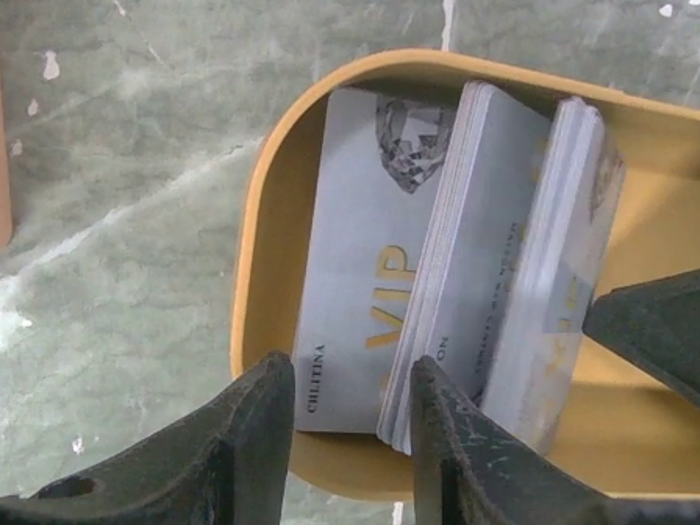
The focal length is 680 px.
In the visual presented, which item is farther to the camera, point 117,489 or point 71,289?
point 71,289

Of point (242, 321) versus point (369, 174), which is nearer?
point (242, 321)

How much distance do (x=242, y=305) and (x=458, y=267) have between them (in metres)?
0.052

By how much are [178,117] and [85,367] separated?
0.070 m

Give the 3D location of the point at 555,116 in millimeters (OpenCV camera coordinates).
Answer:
(49, -35, 160)

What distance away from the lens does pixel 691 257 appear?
20.9cm

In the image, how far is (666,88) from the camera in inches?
8.05

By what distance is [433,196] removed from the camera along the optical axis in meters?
0.162

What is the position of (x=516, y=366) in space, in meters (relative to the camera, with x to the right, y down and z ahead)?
(0.042, 0.026, 0.166)

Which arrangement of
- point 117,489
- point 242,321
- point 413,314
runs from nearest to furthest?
point 117,489 → point 242,321 → point 413,314

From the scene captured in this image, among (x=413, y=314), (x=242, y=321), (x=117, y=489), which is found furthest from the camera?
(x=413, y=314)

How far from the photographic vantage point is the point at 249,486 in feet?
0.323

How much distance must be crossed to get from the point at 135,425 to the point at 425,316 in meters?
0.086

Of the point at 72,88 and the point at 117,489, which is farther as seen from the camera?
the point at 72,88

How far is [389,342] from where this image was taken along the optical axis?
167 millimetres

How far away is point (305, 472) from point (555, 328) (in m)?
0.072

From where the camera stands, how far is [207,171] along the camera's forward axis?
0.588 ft

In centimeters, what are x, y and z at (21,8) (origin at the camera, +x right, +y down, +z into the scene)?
(-7.8, -6.0, 16.5)

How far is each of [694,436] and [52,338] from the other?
0.628ft

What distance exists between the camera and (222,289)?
0.184 meters

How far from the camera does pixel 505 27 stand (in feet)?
0.627

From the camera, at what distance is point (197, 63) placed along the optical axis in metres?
0.175

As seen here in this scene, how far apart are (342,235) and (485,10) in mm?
79
